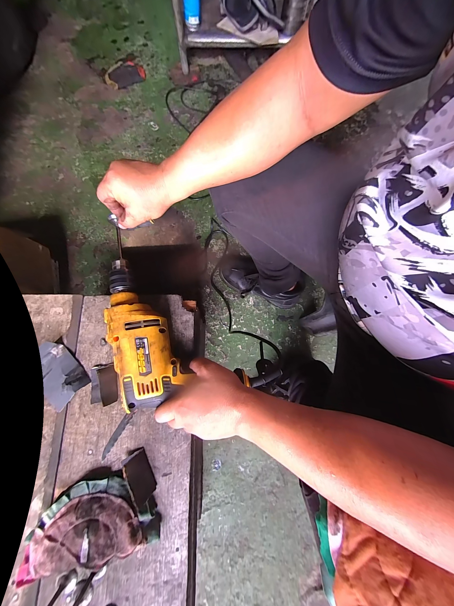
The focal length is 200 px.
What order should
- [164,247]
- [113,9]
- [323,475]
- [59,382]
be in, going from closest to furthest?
[323,475] < [59,382] < [164,247] < [113,9]

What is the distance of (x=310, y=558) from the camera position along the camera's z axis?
522 millimetres

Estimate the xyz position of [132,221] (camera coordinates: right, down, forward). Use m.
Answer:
(-0.151, -0.132, 0.320)

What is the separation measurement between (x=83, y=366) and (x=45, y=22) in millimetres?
1742

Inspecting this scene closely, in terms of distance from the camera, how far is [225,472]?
566 mm

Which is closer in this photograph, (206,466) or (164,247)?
(206,466)

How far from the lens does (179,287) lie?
677 millimetres

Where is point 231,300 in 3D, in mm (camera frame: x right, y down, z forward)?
(15, -8, 686)

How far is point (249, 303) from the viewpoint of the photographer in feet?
2.251

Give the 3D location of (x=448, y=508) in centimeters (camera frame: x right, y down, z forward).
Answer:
(15.4, 14.3, 13.8)

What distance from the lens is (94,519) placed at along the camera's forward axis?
10.78 inches

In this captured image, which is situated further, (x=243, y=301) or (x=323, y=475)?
(x=243, y=301)

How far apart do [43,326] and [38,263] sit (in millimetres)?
357

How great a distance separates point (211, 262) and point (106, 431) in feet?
1.797

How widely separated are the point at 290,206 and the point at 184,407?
1.143 feet

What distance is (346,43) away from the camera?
164 mm

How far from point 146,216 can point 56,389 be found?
0.313 meters

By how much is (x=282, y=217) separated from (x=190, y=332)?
10.16 inches

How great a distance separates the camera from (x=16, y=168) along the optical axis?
768 millimetres

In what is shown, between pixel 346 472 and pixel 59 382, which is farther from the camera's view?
pixel 59 382

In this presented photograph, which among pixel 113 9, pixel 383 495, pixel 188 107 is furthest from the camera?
pixel 113 9

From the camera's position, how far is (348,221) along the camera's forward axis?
0.257 metres

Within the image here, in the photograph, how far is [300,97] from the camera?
21.7 cm
